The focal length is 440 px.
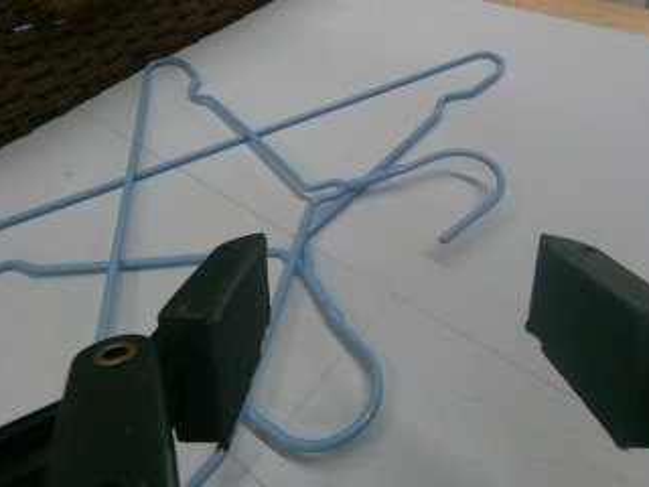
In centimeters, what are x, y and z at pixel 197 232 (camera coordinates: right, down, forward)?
(-6.7, -0.6, 24.1)

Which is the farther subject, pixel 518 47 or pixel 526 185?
pixel 518 47

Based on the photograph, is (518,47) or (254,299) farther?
(518,47)

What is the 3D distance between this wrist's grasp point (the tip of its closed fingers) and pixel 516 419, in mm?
91

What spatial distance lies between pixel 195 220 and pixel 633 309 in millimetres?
217

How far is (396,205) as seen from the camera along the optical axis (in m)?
0.234

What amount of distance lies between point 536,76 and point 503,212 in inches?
5.42

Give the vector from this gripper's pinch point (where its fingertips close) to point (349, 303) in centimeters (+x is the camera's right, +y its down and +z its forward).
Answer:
(-0.6, 2.1, 8.8)

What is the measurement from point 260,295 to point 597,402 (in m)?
0.069

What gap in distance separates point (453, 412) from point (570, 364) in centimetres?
8.6

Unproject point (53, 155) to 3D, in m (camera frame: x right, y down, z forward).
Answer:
(-0.177, -0.058, 0.303)

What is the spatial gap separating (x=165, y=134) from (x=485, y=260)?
22.3cm

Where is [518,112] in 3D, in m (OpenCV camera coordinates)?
(0.124, -0.084, 0.272)

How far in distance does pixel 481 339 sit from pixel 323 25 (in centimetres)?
31.2

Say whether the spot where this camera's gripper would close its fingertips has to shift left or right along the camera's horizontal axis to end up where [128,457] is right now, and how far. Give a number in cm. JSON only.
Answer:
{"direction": "left", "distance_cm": 3.9}

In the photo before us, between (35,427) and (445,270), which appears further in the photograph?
(445,270)

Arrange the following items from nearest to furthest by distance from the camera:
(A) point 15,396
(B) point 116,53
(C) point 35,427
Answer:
(C) point 35,427, (A) point 15,396, (B) point 116,53

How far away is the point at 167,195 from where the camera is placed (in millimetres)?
263

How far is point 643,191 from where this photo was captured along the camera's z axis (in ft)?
0.712

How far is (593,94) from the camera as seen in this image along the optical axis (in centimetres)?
27.5

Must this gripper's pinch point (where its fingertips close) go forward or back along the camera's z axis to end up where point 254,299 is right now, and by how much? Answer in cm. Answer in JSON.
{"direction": "back", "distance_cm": 2.1}

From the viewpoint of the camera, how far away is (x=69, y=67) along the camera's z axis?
32.3 cm

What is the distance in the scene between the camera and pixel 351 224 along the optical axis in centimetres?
23.0

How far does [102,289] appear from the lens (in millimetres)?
225

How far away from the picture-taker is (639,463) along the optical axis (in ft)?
0.462

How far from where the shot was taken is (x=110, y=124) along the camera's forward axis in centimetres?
31.8

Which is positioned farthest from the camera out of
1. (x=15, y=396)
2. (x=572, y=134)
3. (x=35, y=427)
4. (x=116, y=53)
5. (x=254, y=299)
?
(x=116, y=53)
